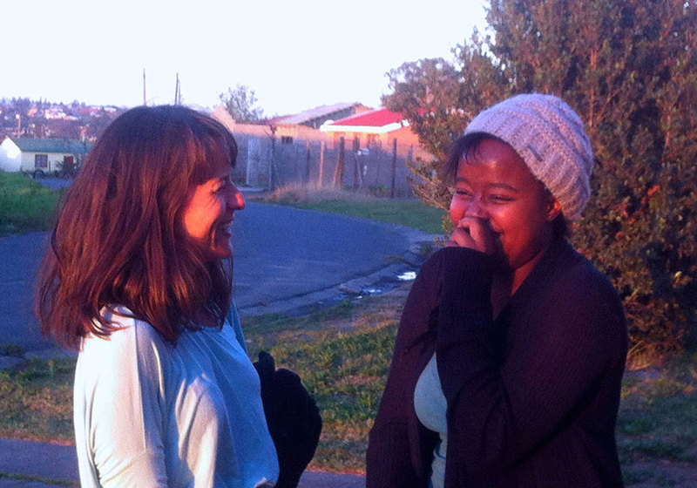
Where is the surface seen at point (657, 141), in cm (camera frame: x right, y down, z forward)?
(224, -74, 602)

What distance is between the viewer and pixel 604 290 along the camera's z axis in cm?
181

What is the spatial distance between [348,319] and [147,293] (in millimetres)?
8113

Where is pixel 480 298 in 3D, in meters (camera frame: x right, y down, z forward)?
(0.29, 0.12, 1.83)

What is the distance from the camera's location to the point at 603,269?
19.8 feet

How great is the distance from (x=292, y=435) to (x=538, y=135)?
1.12 metres

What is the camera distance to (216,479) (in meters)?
1.87

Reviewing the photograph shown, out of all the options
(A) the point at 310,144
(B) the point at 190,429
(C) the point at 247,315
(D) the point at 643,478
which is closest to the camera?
(B) the point at 190,429

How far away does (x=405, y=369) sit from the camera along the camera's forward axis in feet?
6.61

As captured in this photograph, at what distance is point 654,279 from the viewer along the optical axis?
5949mm

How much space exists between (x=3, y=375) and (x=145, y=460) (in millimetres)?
6355

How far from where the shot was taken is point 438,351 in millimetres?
1811

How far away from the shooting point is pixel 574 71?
622 centimetres

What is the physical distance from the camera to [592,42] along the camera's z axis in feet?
19.9

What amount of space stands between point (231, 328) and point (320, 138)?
45.6m

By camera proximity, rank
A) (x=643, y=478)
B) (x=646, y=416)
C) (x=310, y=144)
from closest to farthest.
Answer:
(x=643, y=478)
(x=646, y=416)
(x=310, y=144)

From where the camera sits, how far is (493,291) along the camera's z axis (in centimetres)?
200

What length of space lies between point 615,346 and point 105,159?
47.6 inches

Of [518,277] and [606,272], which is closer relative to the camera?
[518,277]

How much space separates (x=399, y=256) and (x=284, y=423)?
1399 cm

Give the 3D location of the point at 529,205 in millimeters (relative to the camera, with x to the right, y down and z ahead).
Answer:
(417, -89, 1915)

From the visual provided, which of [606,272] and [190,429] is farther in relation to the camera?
[606,272]

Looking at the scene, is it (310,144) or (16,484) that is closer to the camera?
(16,484)
